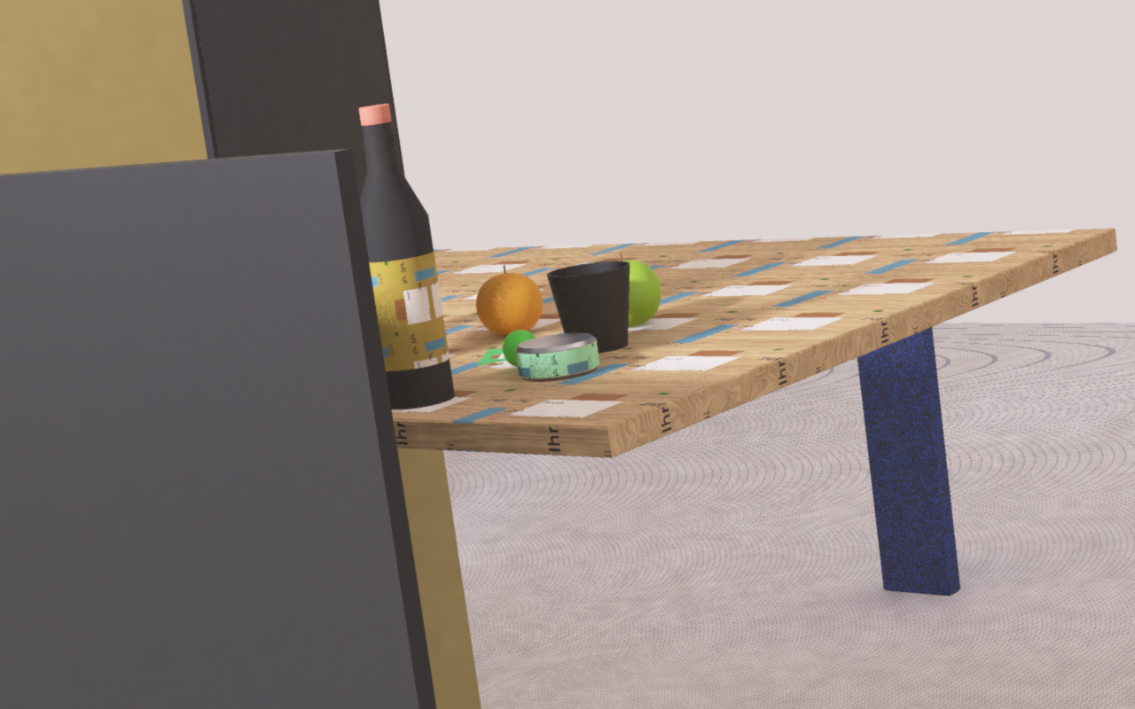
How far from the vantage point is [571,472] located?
591.0cm

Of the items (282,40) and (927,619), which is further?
(927,619)

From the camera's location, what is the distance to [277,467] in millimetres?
1883

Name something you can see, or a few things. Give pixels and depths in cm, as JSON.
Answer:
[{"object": "cup", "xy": [594, 301], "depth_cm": 240.3}, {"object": "can", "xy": [557, 357], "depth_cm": 228.9}]

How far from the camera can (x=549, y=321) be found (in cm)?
268.6

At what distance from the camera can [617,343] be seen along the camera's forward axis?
2426mm

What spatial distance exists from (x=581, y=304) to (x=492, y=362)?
4.85 inches

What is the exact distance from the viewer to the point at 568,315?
2.419 m

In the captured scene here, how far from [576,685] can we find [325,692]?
7.541ft

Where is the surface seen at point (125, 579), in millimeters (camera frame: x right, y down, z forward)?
(-401, 204, 2048)

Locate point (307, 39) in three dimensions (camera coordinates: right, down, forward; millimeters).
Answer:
(-297, -359, 2570)

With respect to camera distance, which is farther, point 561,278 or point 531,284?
point 531,284

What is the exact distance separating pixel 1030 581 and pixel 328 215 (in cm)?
291.7

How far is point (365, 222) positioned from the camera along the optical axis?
2229 millimetres

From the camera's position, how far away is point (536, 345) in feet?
7.596

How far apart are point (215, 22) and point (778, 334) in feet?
2.205

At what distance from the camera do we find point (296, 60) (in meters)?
2.534
